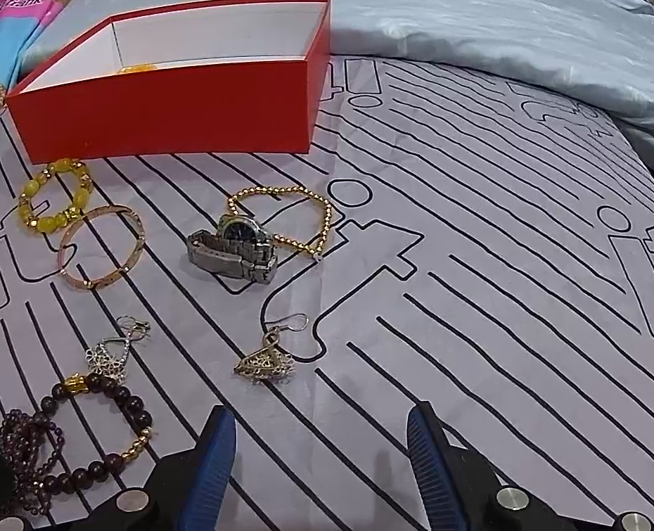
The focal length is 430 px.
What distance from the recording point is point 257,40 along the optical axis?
384 mm

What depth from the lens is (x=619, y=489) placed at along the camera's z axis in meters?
0.14

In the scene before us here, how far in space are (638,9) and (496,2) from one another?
68.6 cm

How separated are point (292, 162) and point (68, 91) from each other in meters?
0.16

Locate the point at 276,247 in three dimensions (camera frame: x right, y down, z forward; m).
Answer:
(-0.026, -0.009, 0.222)

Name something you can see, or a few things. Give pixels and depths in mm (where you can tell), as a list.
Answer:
- blue quilt (460,13): 437 mm
- orange bracelet (140,67)
- red box (165,111): 255 mm

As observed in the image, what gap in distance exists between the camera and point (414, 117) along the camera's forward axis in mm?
311

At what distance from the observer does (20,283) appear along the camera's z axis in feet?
0.68

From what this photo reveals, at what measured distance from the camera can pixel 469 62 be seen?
37.4 centimetres

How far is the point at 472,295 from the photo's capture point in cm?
20.2

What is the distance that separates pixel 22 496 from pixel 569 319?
0.27m

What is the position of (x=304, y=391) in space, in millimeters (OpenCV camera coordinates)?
(-9, 51, 171)

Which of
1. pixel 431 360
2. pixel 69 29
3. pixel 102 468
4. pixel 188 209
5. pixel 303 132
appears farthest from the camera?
pixel 69 29

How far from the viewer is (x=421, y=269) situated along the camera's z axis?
212 millimetres

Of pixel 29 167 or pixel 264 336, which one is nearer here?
pixel 264 336

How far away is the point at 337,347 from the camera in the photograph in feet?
0.60

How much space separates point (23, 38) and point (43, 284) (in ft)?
1.47

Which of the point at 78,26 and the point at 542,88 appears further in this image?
the point at 78,26
